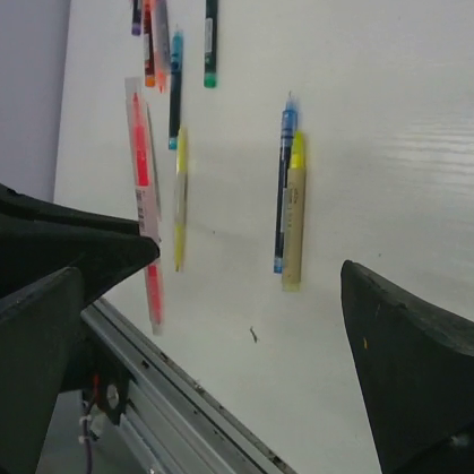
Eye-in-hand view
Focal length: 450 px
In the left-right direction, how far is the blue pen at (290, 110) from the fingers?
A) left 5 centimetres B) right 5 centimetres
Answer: B) right 5 centimetres
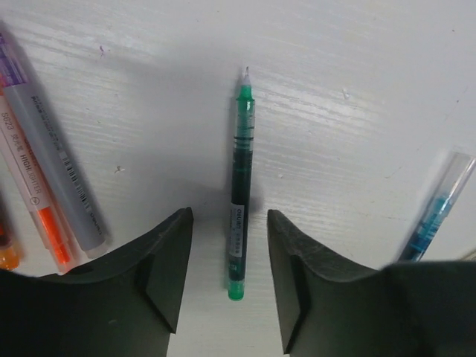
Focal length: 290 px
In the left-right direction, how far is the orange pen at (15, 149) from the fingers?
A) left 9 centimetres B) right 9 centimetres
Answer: A) left 9 centimetres
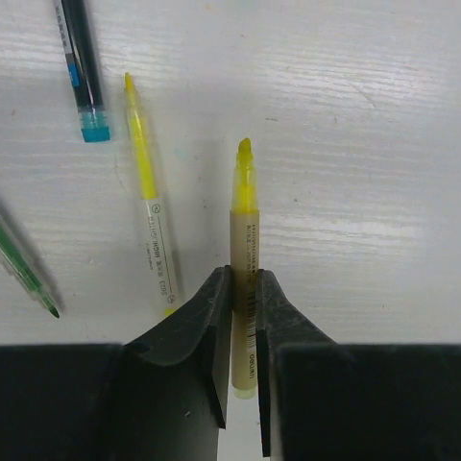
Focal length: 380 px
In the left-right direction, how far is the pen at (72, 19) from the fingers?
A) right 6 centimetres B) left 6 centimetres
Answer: B) left 6 centimetres
